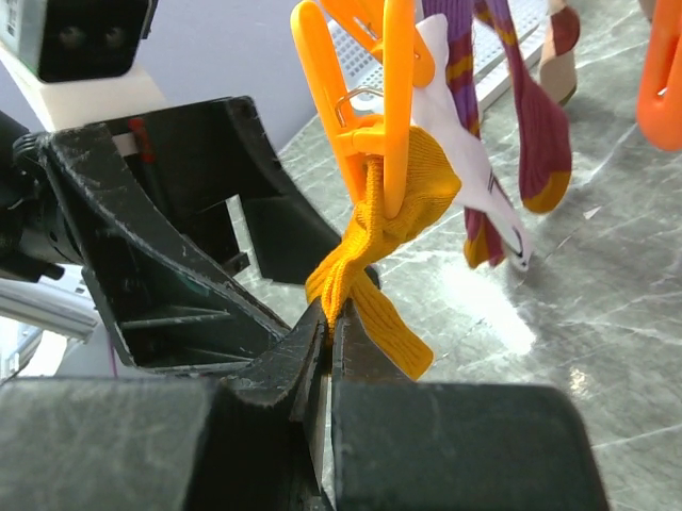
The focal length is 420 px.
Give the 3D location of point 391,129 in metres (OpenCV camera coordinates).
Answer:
(0.011, -0.032, 0.109)

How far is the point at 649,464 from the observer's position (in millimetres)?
334

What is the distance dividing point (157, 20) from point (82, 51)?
56.1cm

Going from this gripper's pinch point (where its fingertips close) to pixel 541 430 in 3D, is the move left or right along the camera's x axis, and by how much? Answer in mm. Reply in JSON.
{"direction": "right", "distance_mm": 20}

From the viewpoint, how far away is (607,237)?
0.429 meters

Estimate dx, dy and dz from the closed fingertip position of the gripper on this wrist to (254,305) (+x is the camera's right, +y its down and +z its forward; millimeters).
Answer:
(-29, 0, 3)

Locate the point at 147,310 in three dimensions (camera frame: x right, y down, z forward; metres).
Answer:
(-0.084, 0.024, 0.174)

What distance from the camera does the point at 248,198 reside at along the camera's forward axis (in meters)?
0.215

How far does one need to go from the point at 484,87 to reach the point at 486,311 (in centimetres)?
32.8

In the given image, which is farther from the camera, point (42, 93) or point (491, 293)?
point (491, 293)

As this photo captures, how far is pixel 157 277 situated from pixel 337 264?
0.277ft

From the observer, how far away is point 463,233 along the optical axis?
0.516m

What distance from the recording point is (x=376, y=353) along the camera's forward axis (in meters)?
0.092

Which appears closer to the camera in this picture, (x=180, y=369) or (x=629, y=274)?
(x=180, y=369)

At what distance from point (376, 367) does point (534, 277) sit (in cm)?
41.3

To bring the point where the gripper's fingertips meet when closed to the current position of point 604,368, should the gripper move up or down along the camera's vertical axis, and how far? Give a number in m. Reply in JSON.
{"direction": "down", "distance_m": 0.087}

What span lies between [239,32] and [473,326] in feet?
1.936

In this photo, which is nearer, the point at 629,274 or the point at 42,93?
the point at 42,93

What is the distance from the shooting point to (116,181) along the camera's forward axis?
14.8cm

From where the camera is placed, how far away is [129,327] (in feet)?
0.548

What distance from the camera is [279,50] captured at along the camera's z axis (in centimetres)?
73.2

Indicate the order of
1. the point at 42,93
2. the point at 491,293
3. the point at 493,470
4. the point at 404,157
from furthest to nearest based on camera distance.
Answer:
the point at 491,293, the point at 42,93, the point at 404,157, the point at 493,470

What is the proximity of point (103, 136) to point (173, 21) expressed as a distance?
1.964 ft

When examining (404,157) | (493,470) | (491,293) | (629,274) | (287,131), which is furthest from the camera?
(287,131)

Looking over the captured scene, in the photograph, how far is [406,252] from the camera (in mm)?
544

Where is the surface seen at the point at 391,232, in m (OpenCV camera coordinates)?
(0.013, -0.006, 0.129)

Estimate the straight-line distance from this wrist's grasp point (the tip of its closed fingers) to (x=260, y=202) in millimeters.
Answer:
86
